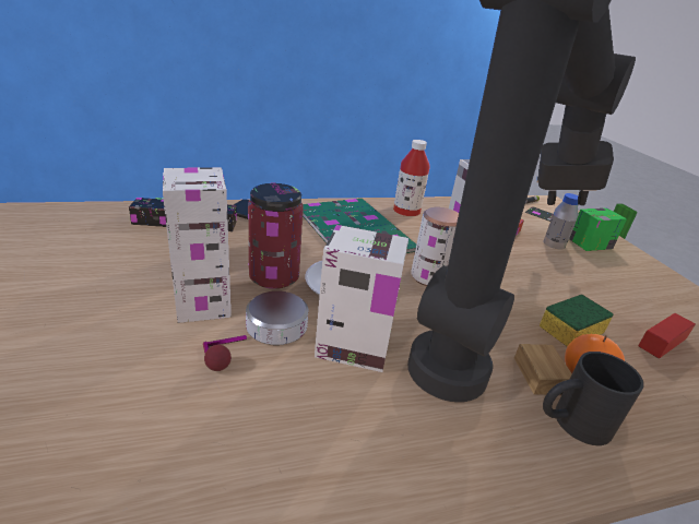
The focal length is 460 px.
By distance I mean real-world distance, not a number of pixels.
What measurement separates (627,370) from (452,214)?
0.33 meters

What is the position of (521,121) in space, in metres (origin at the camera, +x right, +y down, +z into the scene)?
(0.144, -0.117, 0.381)

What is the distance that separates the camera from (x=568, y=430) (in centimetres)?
53.2

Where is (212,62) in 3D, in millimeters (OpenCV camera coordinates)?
(-333, -484, 1107)

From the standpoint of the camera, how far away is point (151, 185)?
1.22 meters

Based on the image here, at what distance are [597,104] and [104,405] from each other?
0.75 metres

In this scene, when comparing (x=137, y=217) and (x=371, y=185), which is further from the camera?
(x=371, y=185)

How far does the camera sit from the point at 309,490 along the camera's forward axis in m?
0.44

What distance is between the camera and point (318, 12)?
1112 mm

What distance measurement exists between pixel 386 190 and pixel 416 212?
1.400 ft

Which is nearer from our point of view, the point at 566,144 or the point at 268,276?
the point at 268,276

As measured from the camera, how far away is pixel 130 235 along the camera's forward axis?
81.6 centimetres

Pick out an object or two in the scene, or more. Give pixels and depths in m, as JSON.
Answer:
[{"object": "mug", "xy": [592, 401], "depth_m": 0.499}, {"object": "box", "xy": [198, 242], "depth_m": 0.574}, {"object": "can", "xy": [434, 242], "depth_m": 0.728}]

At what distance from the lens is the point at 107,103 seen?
109.2 cm

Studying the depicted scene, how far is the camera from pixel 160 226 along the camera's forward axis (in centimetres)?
85.4

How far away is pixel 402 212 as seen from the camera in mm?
1010

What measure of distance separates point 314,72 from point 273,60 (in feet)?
0.35

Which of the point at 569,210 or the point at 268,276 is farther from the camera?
the point at 569,210
